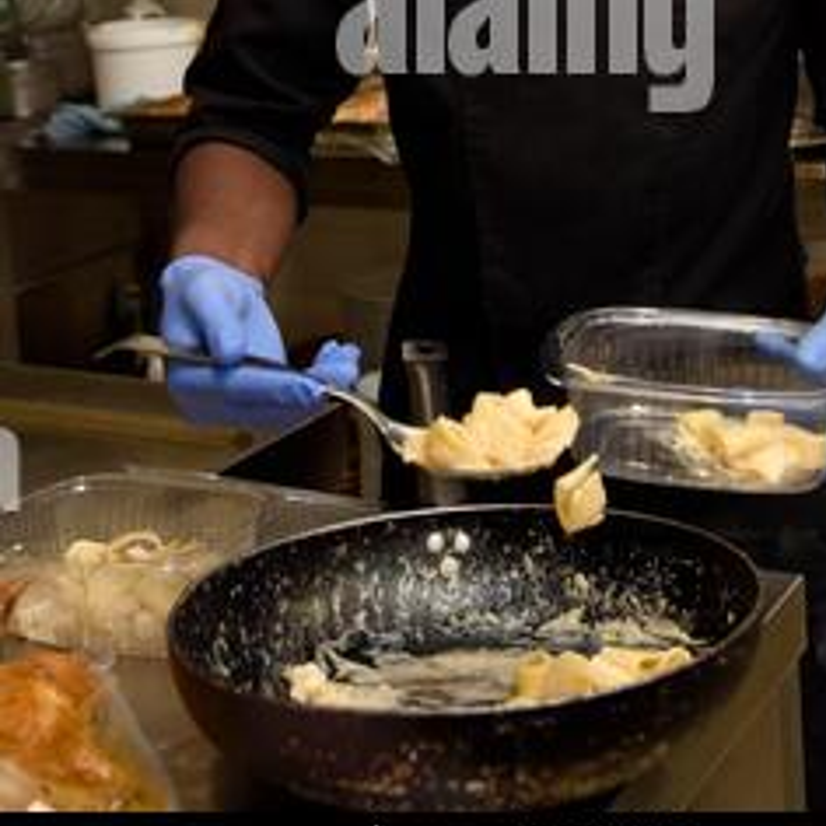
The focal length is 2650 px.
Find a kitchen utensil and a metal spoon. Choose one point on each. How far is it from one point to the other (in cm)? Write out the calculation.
Kitchen utensil: pixel (442, 617), depth ≈ 145.1 cm
Metal spoon: pixel (334, 393), depth ≈ 154.1 cm
Difference in the image plane ≈ 12.9 cm
Depth difference = 154.1 − 145.1 = 9.0 cm
Distance = √(difference in the image plane² + depth difference²) = √(12.9² + 9.0²) = 15.7 cm
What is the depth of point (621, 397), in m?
1.613
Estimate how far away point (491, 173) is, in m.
1.830
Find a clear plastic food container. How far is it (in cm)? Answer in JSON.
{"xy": [698, 397], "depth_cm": 159.7}
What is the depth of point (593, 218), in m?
1.827
